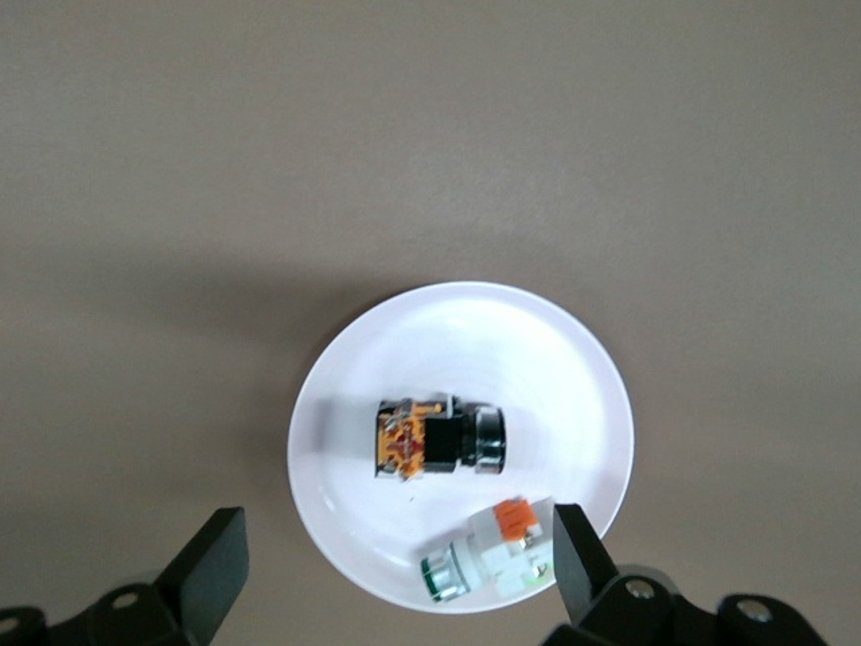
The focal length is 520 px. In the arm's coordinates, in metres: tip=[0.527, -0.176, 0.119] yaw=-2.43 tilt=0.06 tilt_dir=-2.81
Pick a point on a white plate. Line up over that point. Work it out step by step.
White plate: pixel (479, 342)
Going straight down, the gripper lands at: (398, 412)
Offset right in the picture ≈ 0.044 m
Offset up in the picture ≈ 0.034 m
Picture right, in the arm's axes = (cos(yaw), sin(yaw)) = (cos(-2.43), sin(-2.43)) = (-0.757, -0.653)
Picture up, in the arm's axes = (-sin(yaw), cos(yaw)) = (0.653, -0.757)
Move = offset right · picture right + offset up · picture up = 0.044 · (-0.757, -0.653) + 0.034 · (0.653, -0.757) = (-0.011, -0.054) m
New position = tip + move = (0.527, -0.176) + (-0.011, -0.054) = (0.516, -0.230) m
Distance to move = √((-0.011)² + (-0.054)²) = 0.055 m
Lined up before the move (within 0.02 m)? 0.055 ≥ 0.02, so no
